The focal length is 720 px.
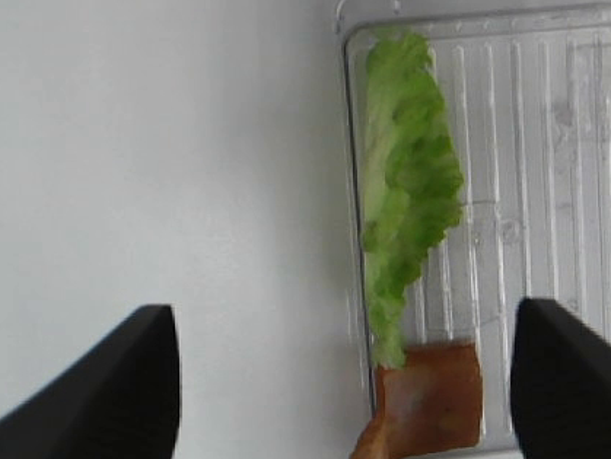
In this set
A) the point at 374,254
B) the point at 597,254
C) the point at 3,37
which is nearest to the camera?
the point at 374,254

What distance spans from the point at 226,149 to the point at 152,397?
176 mm

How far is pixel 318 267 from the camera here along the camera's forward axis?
0.938 feet

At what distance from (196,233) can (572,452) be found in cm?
20.1

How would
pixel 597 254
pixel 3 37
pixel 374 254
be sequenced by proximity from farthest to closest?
1. pixel 597 254
2. pixel 3 37
3. pixel 374 254

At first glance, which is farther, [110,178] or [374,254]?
[110,178]

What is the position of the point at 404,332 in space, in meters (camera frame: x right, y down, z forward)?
(0.040, 0.041, 0.293)

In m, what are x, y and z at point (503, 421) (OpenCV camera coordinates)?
(0.082, 0.079, 0.303)

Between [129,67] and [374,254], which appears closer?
[374,254]

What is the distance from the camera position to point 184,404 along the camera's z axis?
11.61 inches

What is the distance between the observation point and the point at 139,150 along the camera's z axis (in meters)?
0.27

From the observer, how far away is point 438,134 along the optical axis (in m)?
0.27

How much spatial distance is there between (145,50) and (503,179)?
0.15 meters

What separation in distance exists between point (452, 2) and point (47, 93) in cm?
15.5

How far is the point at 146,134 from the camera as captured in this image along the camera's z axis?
27.2cm

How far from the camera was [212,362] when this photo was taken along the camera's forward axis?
0.958ft

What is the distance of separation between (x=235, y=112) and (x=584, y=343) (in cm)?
19.3

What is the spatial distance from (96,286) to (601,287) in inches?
7.88

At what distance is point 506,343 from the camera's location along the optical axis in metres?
0.30

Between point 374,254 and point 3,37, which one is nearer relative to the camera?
point 374,254

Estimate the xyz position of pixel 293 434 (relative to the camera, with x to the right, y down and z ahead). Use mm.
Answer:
(-4, 82, 300)

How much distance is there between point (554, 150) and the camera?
0.28m

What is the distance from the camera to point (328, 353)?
0.29 m
